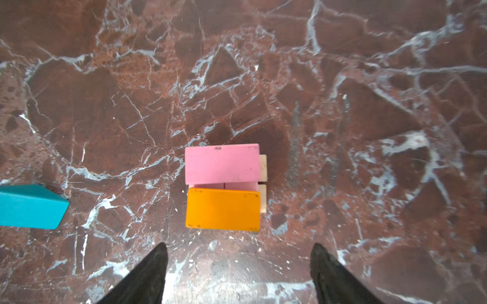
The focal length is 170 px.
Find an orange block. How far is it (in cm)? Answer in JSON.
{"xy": [222, 209], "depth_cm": 13.5}
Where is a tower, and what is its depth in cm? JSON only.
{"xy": [222, 187], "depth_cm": 15.1}
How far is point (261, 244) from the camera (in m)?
0.175
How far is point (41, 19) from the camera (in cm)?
20.3
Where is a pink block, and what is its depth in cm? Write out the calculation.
Position in the image: (222, 163)
Opposite edges: (185, 166), (260, 162)
Span in pixels = sqrt((260 - 185)^2 + (166 - 162)^2) = 75 px
True span ≈ 6.0 cm
Depth = focal length * true span / span in pixels = 170 * 6.0 / 75 = 13.6 cm
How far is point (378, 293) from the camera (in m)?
0.169
